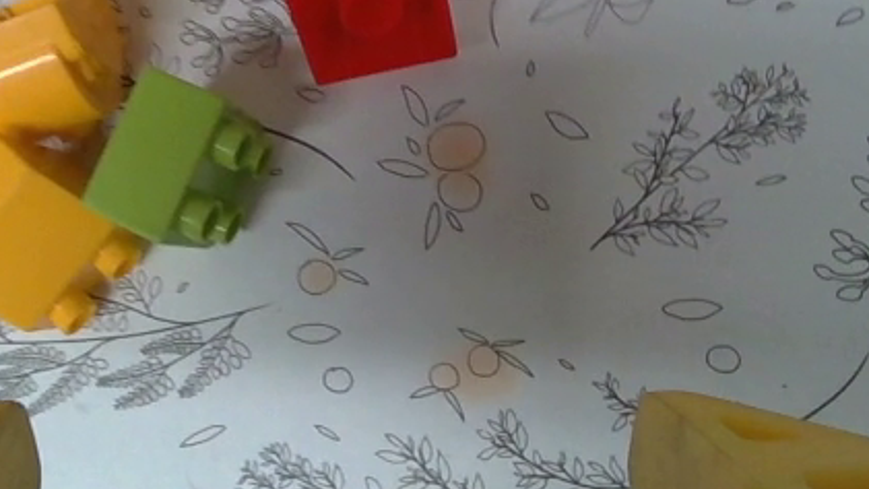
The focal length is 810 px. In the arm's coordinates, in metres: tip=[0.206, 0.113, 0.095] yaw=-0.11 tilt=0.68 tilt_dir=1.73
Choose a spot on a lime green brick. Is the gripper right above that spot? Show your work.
Lime green brick: at (182, 159)
Where the gripper would land: (412, 372)
Offset right in the picture: about -0.039 m
Offset up in the picture: about 0.044 m
Picture right, in the arm's axes = (cos(yaw), sin(yaw)) = (cos(-0.11), sin(-0.11)) = (0.994, -0.110)
Picture up, in the arm's axes = (-sin(yaw), cos(yaw)) = (0.110, 0.994)
Move = offset right * picture right + offset up * picture up = -0.039 * (0.994, -0.110) + 0.044 * (0.110, 0.994) = (-0.034, 0.048) m
New position = tip + move = (0.206, 0.113) + (-0.034, 0.048) = (0.172, 0.161) m
Distance to move = sqrt((-0.034)^2 + 0.048^2) = 0.059 m
Lined up (within 0.02 m)? 0.059 >= 0.02, so no
